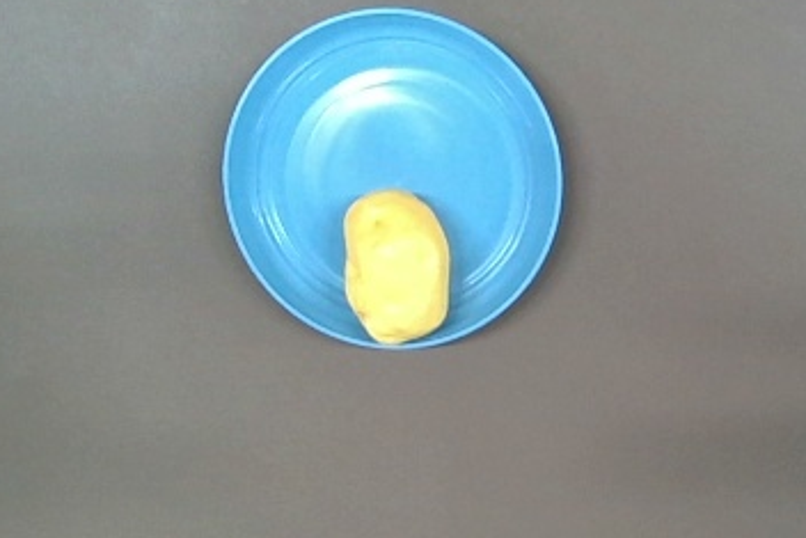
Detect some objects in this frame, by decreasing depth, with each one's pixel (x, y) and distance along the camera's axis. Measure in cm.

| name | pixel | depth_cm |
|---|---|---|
| blue plate | [356, 104] | 53.1 |
| yellow potato | [397, 255] | 49.7 |

